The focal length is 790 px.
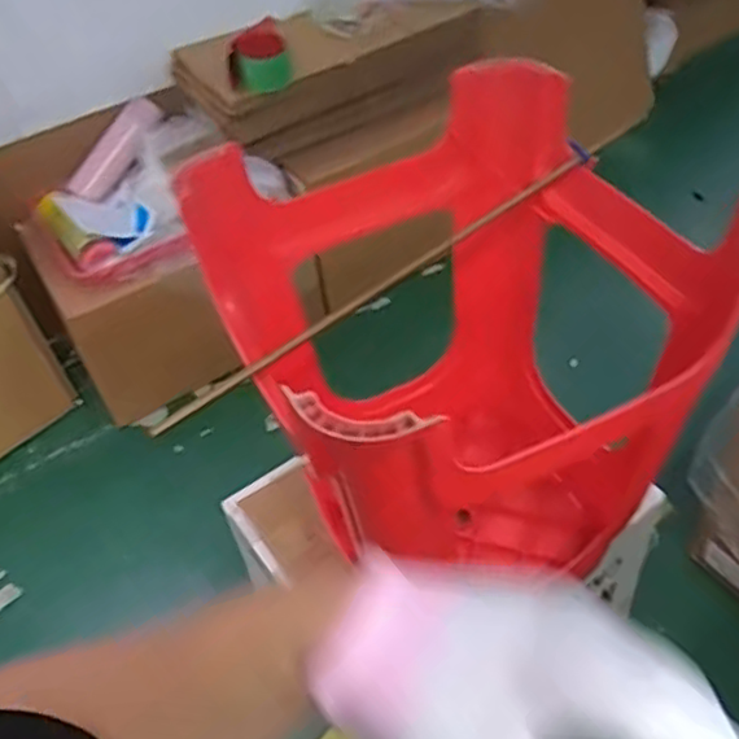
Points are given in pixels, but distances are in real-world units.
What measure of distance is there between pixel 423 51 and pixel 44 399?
98.1 centimetres

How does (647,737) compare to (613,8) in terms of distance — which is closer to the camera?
(647,737)

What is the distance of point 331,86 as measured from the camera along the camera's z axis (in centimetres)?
143.8

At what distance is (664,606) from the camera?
121.5 cm

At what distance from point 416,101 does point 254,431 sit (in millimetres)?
707

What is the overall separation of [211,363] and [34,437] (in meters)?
0.372

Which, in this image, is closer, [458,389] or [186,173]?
[186,173]

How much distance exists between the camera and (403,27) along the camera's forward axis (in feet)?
5.071

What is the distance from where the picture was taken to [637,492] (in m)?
0.738

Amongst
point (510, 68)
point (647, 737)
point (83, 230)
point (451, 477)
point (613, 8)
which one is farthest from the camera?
point (613, 8)

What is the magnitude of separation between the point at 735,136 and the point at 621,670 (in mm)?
2093

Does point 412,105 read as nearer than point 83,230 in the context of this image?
No

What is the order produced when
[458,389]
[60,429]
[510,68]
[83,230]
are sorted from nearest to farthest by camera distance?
[510,68] < [458,389] < [83,230] < [60,429]

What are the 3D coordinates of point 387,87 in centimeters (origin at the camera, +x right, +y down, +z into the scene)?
(3.3, -53.8, 151.1)

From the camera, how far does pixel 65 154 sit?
148.4cm

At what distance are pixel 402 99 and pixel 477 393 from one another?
789mm

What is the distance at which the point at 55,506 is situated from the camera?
1433mm

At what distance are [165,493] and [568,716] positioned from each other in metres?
1.282

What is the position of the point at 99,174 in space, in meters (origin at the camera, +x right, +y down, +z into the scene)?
(-0.506, -0.365, 1.482)

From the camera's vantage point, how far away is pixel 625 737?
0.758ft

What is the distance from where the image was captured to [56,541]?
1.408m

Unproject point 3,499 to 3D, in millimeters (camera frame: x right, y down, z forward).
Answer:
(-662, 235, 1430)

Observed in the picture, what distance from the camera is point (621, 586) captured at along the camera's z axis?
1000 millimetres
